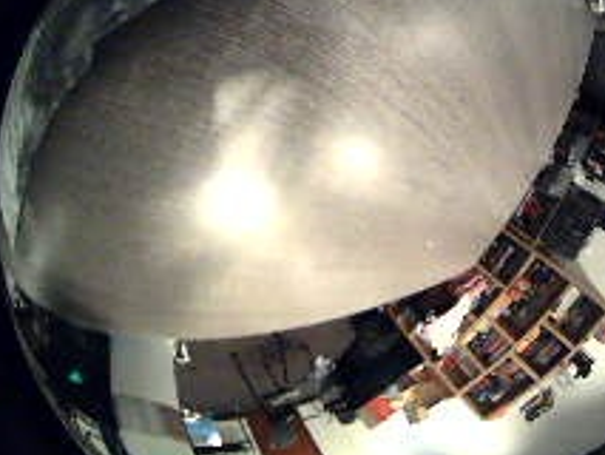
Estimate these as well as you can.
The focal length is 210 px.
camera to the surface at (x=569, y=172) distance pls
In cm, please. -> 78.6
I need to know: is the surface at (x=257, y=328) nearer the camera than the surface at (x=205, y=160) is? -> no
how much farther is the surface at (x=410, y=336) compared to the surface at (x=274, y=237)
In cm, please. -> 176.8
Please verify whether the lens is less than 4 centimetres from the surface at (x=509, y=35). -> no
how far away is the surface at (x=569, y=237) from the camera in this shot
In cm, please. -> 78.2
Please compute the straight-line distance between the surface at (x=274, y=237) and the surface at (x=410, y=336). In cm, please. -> 236.7
